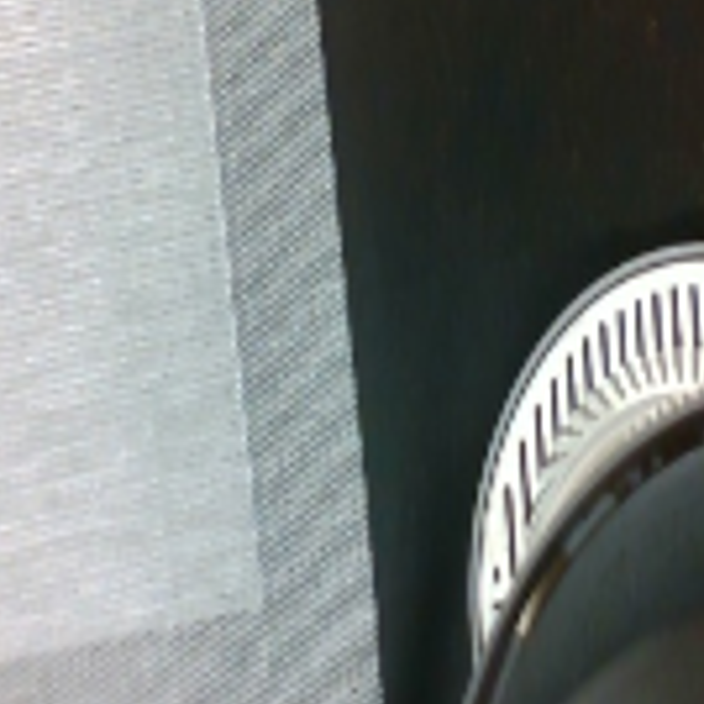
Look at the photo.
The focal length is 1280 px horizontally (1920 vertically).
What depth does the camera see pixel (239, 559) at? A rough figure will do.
18 inches.
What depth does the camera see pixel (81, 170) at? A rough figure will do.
19 inches.
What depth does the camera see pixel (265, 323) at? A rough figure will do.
18 inches.
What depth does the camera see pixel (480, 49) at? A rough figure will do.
17 inches.
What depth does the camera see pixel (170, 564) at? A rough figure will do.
18 inches.
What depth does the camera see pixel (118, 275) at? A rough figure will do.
19 inches.
